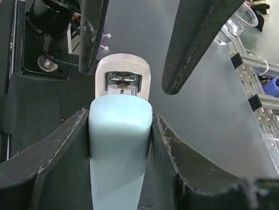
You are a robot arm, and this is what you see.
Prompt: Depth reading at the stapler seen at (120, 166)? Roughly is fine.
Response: 15 cm

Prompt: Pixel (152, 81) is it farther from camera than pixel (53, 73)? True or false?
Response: True

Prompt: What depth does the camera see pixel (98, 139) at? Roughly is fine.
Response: 13 cm

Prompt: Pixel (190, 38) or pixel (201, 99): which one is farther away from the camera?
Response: Pixel (201, 99)

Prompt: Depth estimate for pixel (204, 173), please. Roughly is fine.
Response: 8 cm

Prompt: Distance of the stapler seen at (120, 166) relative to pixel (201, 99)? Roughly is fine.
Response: 47 cm

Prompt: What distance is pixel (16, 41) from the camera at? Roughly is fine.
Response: 43 cm

